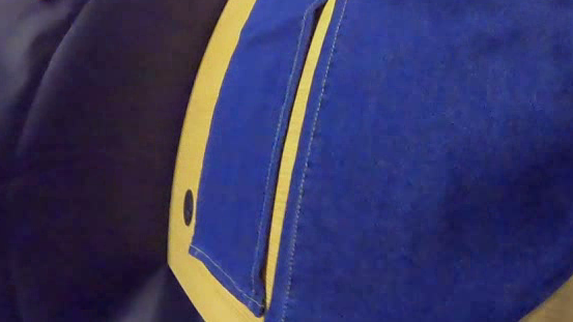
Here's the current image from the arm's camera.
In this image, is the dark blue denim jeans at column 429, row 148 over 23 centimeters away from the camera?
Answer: no
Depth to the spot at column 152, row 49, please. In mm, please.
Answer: The spot at column 152, row 49 sits about 548 millimeters away.
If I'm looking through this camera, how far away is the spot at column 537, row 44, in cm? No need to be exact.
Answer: Roughly 10 centimeters.
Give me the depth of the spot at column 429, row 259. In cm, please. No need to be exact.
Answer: Maybe 13 centimeters.
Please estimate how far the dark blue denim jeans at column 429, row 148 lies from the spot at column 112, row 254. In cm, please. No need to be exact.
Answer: I get 58 centimeters.
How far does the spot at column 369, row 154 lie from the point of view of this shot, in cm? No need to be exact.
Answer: About 17 centimeters.
